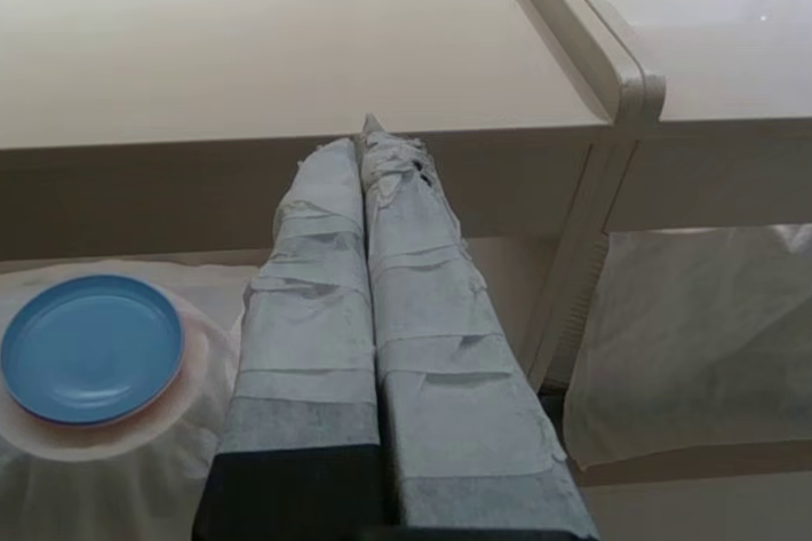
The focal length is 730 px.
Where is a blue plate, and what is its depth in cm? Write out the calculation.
Position in the image: (95, 333)
Edge pixels: (4, 379), (179, 321)
Size in pixels = sqrt((179 - 4)**2 + (379 - 321)**2) = 184 px
True size ~ 19.2 cm
Distance from the camera = focal length * true size / size in pixels = 730 * 19.2 / 184 = 76.2 cm
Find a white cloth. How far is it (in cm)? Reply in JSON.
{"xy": [781, 333], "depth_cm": 78.4}
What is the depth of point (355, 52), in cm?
50.5
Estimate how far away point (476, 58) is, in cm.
49.8
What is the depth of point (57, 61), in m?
0.493
